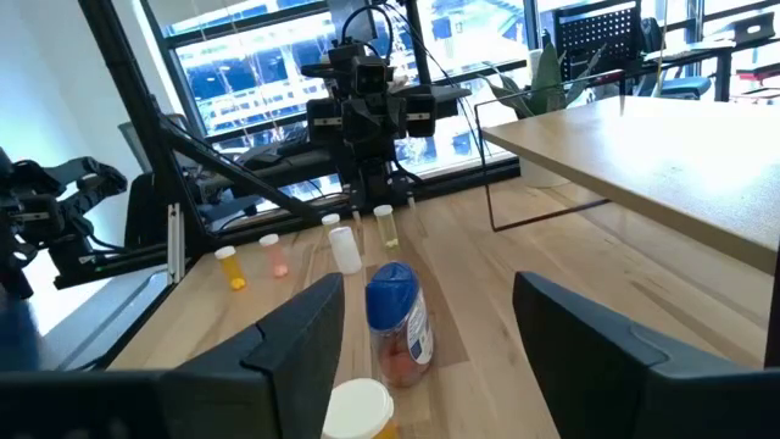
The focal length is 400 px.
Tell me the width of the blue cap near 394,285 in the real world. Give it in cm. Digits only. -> 4
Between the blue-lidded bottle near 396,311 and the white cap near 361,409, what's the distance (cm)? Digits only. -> 9
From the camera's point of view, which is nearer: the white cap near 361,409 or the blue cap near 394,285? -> white cap
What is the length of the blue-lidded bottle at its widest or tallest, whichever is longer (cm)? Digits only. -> 10
